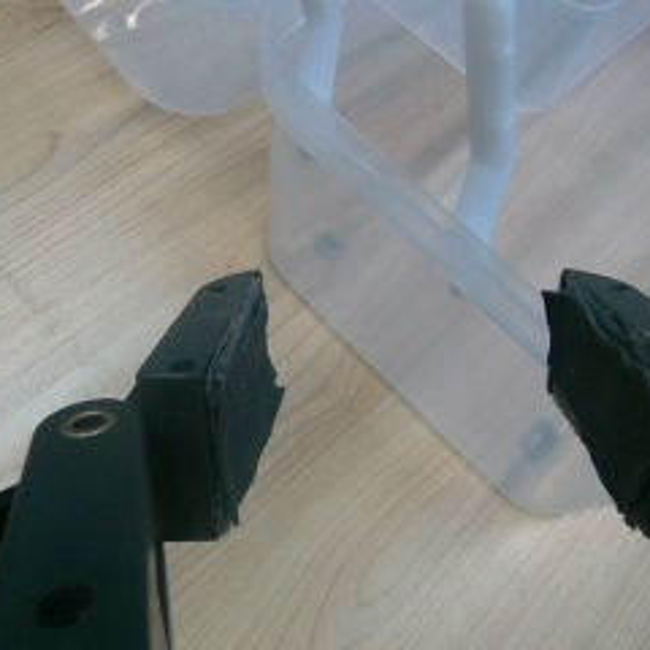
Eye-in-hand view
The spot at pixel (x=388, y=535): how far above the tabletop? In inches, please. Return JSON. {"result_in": 0.0}
